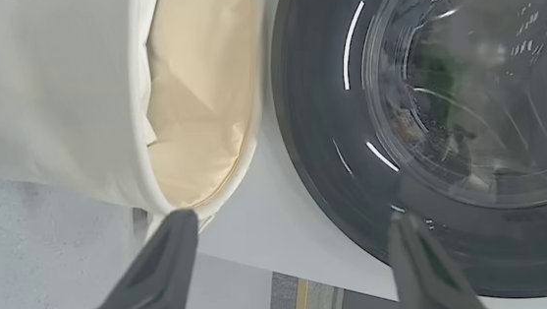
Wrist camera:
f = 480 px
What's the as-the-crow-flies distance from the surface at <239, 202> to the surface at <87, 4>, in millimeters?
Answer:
342 millimetres
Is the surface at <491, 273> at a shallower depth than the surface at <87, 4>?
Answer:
no
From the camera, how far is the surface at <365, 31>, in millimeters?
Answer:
518 millimetres
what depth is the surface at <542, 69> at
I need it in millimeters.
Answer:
484 millimetres
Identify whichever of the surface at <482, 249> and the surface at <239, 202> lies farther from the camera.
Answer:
the surface at <239, 202>
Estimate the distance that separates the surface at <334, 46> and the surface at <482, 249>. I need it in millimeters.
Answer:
269 millimetres
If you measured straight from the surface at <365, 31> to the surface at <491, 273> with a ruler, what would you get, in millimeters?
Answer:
291 millimetres
